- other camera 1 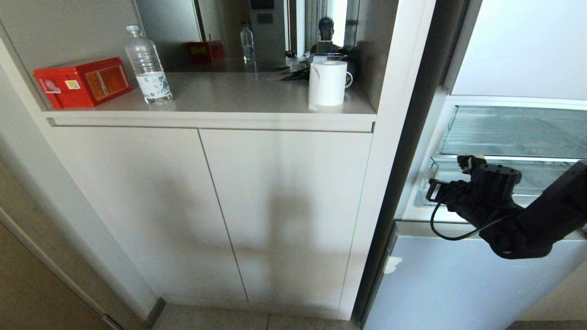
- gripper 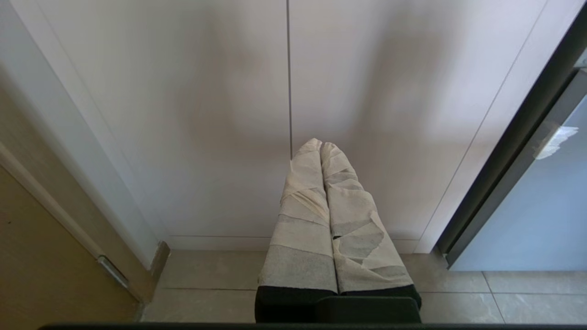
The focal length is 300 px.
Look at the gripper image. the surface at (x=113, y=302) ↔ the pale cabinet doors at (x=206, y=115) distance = 56.7 cm
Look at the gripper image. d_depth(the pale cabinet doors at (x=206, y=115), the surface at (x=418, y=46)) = 11.2 cm
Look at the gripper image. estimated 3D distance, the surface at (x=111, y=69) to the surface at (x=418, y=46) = 62.3 cm
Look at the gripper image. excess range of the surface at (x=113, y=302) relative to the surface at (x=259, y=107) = 11.2 cm
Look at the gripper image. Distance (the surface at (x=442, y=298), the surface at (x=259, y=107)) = 89.7 cm
